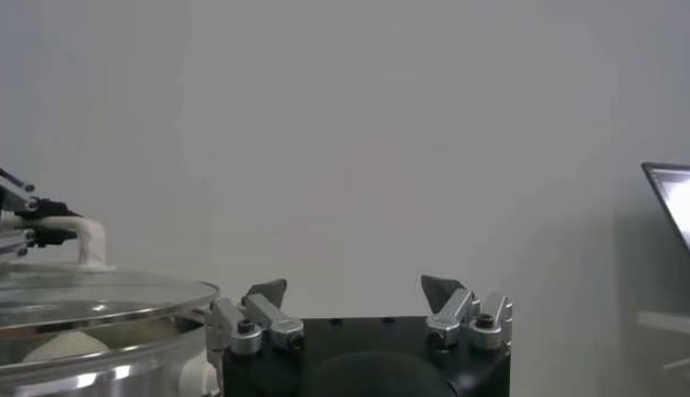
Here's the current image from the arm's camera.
From the lens, the handle near (87, 240) is about 0.300 m away.
The spot at (618, 145) lies at roughly 0.647 m from the camera.
Measured from the camera, the spot at (348, 168) is 0.610 m away.
